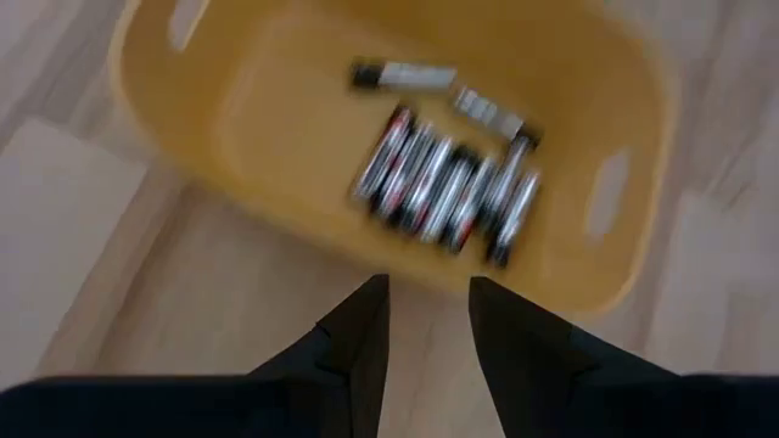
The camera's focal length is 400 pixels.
1. Should a person facing the camera turn left to look at the yellow tray seen at (241,102)?
no
2. With sorted(objs, key=lambda o: o.x), would the yellow tray seen at (241,102) appear before or after a detection at the image's centre column?
before
